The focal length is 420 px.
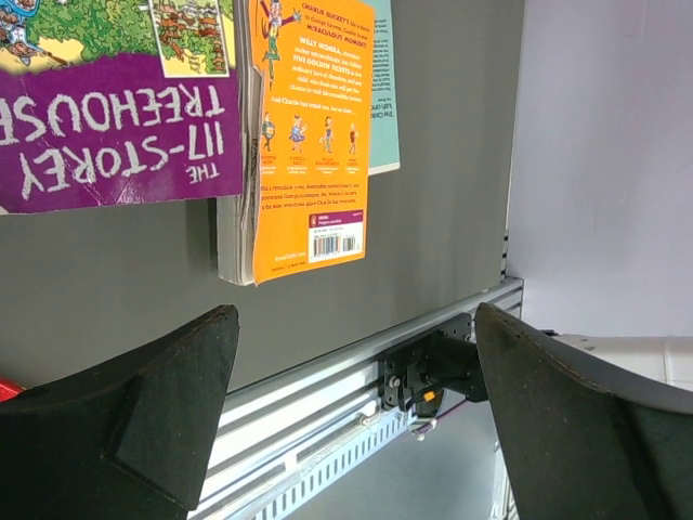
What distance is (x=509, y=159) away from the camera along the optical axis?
2.131 feet

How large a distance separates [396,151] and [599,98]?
449 millimetres

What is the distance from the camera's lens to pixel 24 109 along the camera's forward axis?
0.162 metres

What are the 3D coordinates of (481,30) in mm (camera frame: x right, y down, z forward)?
(162, -289, 527)

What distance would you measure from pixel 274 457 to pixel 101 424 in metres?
0.327

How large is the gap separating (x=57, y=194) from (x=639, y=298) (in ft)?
2.451

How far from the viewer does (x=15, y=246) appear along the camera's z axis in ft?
0.691

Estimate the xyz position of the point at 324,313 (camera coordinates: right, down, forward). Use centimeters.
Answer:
(-2.5, 4.8, 38.8)

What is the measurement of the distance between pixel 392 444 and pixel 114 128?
448mm

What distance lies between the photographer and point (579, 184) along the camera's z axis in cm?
67.4

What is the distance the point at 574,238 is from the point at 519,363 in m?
0.673

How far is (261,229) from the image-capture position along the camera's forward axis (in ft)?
0.893

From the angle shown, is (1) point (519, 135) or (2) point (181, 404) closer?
(2) point (181, 404)

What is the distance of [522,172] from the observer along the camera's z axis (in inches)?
28.57

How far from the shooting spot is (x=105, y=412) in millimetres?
72

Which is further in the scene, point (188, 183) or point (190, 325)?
point (188, 183)

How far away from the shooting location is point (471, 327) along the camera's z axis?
1.983 ft

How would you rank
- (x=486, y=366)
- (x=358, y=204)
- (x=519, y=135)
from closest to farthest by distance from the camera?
(x=486, y=366) < (x=358, y=204) < (x=519, y=135)

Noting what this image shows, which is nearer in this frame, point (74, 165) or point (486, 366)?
point (486, 366)

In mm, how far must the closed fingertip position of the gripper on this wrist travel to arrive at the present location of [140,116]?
142

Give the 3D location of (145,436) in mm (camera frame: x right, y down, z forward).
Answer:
(-42, 36, 86)

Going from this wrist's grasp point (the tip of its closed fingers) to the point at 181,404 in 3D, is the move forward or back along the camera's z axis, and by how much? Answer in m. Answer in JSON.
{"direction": "back", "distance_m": 0.047}

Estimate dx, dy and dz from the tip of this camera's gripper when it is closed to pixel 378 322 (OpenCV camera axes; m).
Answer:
(0.027, 0.047, 0.303)

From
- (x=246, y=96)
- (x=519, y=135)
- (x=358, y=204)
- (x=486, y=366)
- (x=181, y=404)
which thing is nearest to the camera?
(x=181, y=404)

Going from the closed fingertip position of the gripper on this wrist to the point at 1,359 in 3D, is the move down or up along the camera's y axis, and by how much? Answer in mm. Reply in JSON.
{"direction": "down", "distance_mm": 31}

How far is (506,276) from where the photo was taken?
77.1cm

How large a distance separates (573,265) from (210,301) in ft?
2.033
